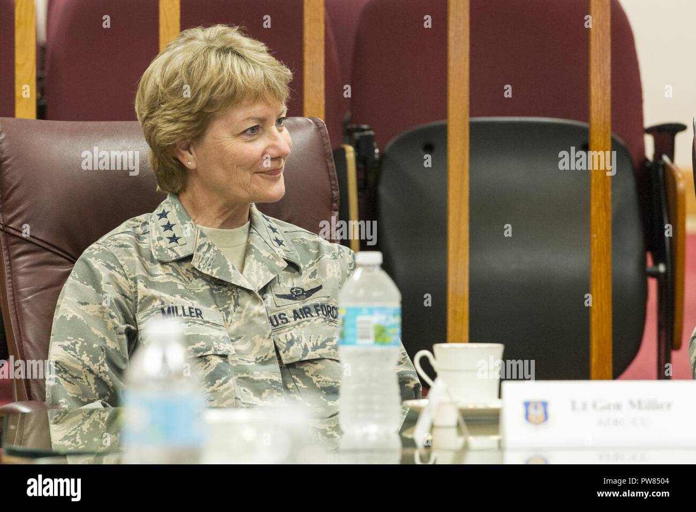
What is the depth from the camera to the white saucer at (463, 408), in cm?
197.7
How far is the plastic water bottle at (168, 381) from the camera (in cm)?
156.4
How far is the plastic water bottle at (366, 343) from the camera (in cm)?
196.4
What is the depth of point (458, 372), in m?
1.995
